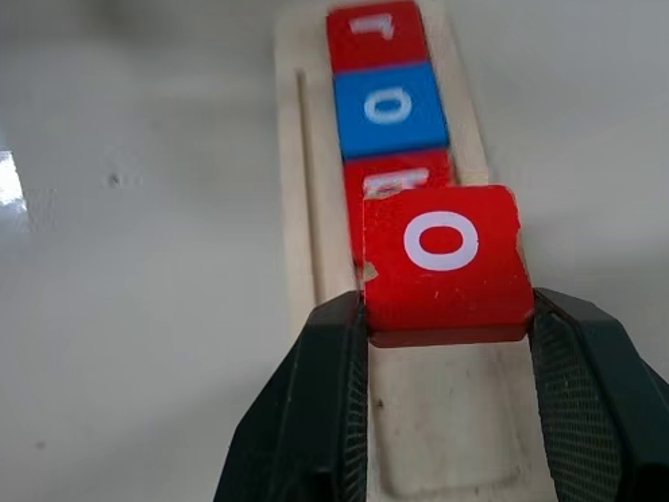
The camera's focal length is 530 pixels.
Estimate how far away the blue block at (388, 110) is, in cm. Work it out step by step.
True size: about 3.1 cm
Edges: (338, 117), (440, 104)
Size in the image = sqrt((440 - 338)^2 + (117 - 104)^2) = 103 px
Distance from the camera = focal length * true size / size in the image = 530 * 3.1 / 103 = 16.0 cm
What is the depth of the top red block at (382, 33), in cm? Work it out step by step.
True size: about 3.1 cm
Edges: (328, 40), (423, 29)
Size in the image = sqrt((423 - 328)^2 + (40 - 29)^2) = 96 px
Distance from the camera = focal length * true size / size in the image = 530 * 3.1 / 96 = 17.1 cm
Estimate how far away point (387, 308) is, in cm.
9.2
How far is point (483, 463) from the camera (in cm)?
12.3
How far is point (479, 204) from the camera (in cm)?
10.7
